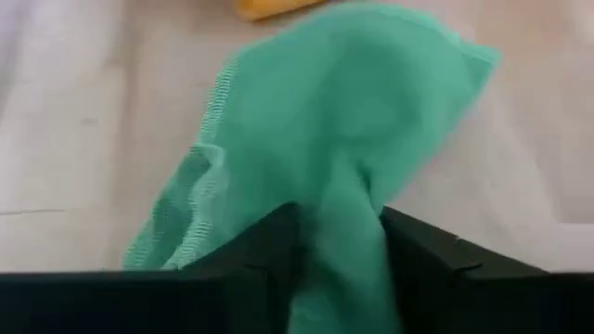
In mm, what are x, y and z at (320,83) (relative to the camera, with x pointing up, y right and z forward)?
(32, 9, 112)

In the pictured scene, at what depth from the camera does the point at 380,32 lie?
0.11 m

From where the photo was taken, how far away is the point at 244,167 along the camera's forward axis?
0.358ft

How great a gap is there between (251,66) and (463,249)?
95mm

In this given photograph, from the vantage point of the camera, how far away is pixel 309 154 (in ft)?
0.35

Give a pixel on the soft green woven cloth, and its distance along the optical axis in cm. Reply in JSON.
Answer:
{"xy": [334, 139], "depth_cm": 10.8}

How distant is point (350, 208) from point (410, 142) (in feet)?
0.12

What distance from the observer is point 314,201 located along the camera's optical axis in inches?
3.92

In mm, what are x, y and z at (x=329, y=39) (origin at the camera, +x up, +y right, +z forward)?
(48, 13, 113)

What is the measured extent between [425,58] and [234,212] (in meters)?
0.09

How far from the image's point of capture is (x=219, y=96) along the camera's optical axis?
11.5 cm

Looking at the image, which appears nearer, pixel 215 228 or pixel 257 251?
pixel 257 251

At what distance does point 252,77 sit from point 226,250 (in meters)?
0.07

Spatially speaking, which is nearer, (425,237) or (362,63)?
(425,237)

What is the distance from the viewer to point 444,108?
0.11m

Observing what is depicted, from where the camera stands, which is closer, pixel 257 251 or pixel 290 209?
pixel 257 251

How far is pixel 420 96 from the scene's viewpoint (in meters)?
0.11

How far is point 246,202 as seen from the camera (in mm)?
105
